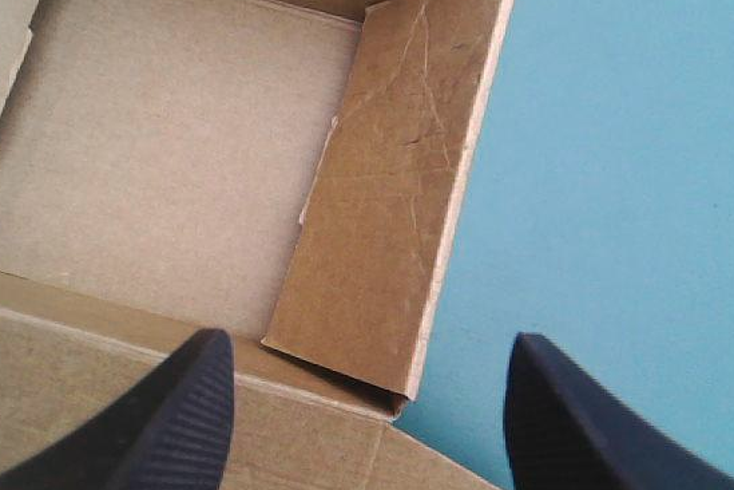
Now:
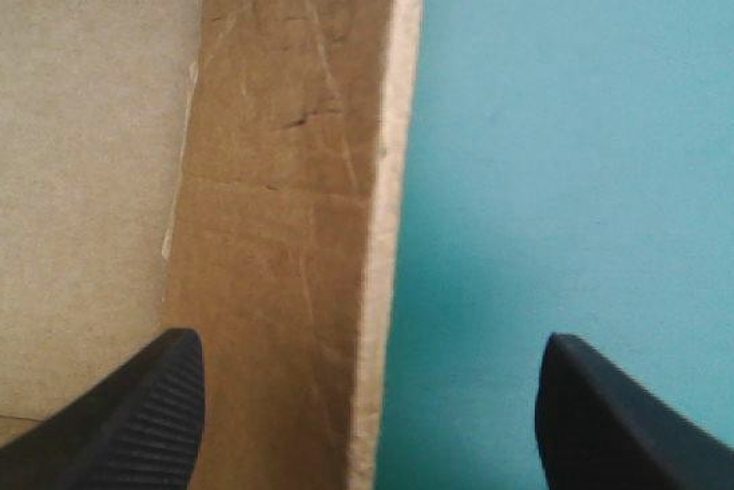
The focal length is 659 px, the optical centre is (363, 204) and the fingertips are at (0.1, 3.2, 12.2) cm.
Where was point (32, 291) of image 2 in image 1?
[200, 239]
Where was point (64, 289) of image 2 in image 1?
[221, 241]
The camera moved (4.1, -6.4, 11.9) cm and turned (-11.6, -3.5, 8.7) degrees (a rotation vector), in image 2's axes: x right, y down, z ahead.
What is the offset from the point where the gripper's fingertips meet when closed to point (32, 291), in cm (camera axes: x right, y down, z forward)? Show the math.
In image 1: (200, 239)
Lens distortion: small
Corrected for the turn = (200, 239) rotated by (11.6, 3.5, -8.7) degrees = (238, 127)
Disparity in x = 238 - 32 = 206 px
Pixels from centre = 238 - 363 = -125 px
Depth = (focal length × move right - pixels from centre × move ahead) / disparity = (659 × 4.1 - (-125) × 11.9) / 206 = (2701.9 - (-1487.5)) / 206 = 4189.4 / 206 = 20.3 cm
Right of the camera = (x - centre x) × depth / focal length = (32 - 363) × 20.3 / 659 = -10.2 cm
Down from the camera = (y - centre y) × depth / focal length = (291 - 204) × 20.3 / 659 = 2.7 cm
From the fingertips = (right, down, depth) - fingertips = (-10.2, 2.7, 20.3) - (0.1, 3.2, 12.2) = (-10.3, -0.5, 8.1) cm
Is that point where the fingertips would close? no
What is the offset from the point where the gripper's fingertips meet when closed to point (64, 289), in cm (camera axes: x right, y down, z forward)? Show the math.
In image 1: (221, 241)
Lens distortion: small
Corrected for the turn = (221, 241) rotated by (11.6, 3.5, -8.7) degrees = (259, 126)
Disparity in x = 259 - 64 = 195 px
Pixels from centre = 259 - 363 = -104 px
Depth = (focal length × move right - pixels from centre × move ahead) / disparity = (659 × 4.1 - (-104) × 11.9) / 195 = (2701.9 - (-1237.6)) / 195 = 3939.5 / 195 = 20.2 cm
Right of the camera = (x - centre x) × depth / focal length = (64 - 363) × 20.2 / 659 = -9.2 cm
Down from the camera = (y - centre y) × depth / focal length = (289 - 204) × 20.2 / 659 = 2.6 cm
From the fingertips = (right, down, depth) - fingertips = (-9.2, 2.6, 20.2) - (0.1, 3.2, 12.2) = (-9.3, -0.6, 8.0) cm
Is that point where the fingertips would close? no
